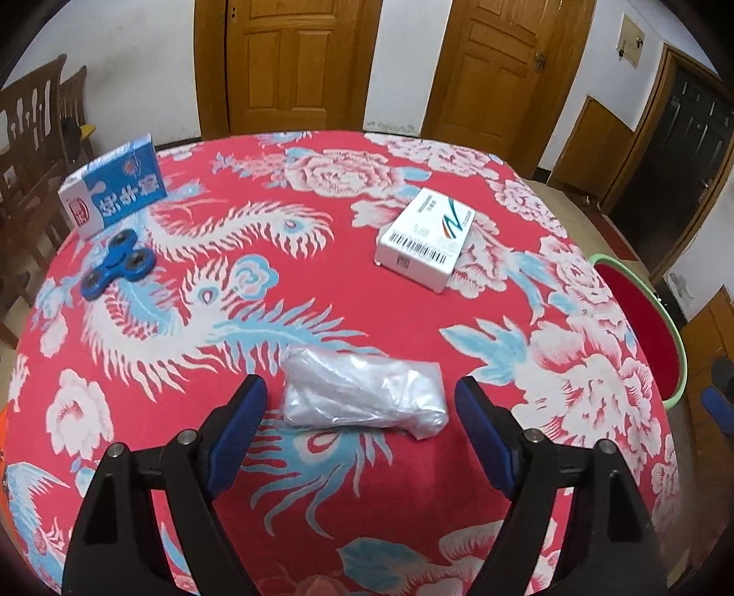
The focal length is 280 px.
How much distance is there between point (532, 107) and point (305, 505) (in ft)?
7.844

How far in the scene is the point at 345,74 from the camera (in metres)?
1.264

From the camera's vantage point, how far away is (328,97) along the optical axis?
4.595ft

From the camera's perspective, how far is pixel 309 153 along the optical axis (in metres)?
0.281

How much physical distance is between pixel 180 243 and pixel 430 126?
1.731 m

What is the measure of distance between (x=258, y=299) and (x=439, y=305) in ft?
0.360

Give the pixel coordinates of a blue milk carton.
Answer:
(112,193)

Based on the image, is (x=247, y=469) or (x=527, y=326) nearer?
(x=247, y=469)

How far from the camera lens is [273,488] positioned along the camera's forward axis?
0.100m

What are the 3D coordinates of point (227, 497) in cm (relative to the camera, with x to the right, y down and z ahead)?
(-6.1, 8.7, 9.3)

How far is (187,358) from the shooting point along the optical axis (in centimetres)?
13.0

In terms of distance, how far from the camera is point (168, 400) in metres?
0.114

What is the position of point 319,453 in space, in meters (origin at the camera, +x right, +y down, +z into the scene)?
(-0.020, 0.067, 0.113)

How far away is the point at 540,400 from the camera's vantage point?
0.453 ft

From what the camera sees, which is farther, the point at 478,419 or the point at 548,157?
the point at 548,157

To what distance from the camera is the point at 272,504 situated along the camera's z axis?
0.313ft

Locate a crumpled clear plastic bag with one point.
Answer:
(364, 393)

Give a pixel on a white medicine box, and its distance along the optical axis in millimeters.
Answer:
(424,239), 178 millimeters

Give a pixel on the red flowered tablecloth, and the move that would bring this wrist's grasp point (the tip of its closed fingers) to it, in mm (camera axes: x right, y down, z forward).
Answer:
(348,294), offset (-9, -40, 38)

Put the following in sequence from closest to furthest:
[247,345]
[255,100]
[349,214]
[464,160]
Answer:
[247,345]
[349,214]
[464,160]
[255,100]

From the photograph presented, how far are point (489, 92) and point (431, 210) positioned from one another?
78.99 inches

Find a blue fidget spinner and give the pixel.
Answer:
[120,269]
